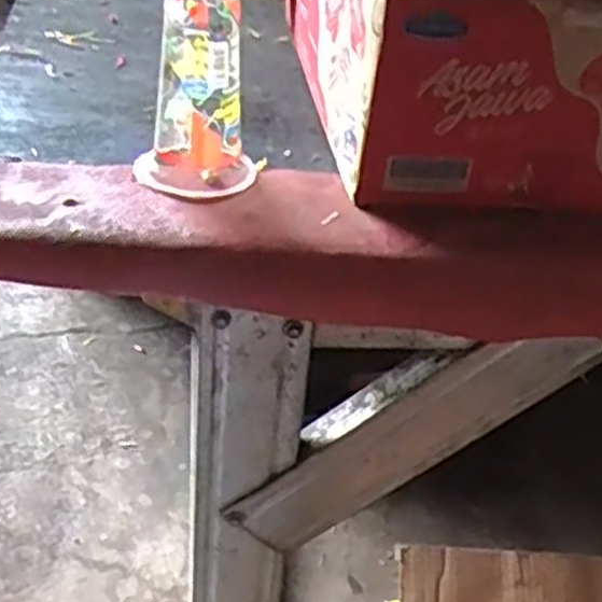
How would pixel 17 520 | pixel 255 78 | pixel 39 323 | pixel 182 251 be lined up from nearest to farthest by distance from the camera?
pixel 182 251 → pixel 255 78 → pixel 17 520 → pixel 39 323

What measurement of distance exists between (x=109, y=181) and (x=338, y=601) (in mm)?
714

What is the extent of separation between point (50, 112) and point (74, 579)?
2.234 ft

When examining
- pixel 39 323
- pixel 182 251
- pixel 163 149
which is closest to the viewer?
pixel 182 251

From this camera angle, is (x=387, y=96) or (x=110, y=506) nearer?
(x=387, y=96)

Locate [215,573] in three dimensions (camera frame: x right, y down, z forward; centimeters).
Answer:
(-6.8, 21.6, 65.9)

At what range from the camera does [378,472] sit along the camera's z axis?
611mm

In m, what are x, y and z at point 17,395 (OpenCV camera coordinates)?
(-0.427, 0.143, 1.267)

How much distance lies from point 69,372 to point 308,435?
0.80 metres

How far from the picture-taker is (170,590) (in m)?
1.04

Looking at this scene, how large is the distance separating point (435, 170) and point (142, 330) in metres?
0.98

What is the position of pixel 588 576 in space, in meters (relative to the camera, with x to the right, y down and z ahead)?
(0.309, 0.296, 0.889)

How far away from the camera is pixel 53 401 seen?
1.26 m

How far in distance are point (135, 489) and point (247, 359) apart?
27.00 inches

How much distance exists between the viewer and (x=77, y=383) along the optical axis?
4.254 ft

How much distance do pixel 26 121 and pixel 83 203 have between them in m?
0.11

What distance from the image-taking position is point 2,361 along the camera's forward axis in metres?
1.32

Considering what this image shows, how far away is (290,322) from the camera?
1.724 feet

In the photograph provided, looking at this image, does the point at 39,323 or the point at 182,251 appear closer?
the point at 182,251

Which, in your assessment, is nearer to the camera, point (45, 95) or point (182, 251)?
point (182, 251)

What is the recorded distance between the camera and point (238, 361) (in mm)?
545

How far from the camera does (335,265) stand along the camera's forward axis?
46.7 cm

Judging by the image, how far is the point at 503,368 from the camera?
56.3cm
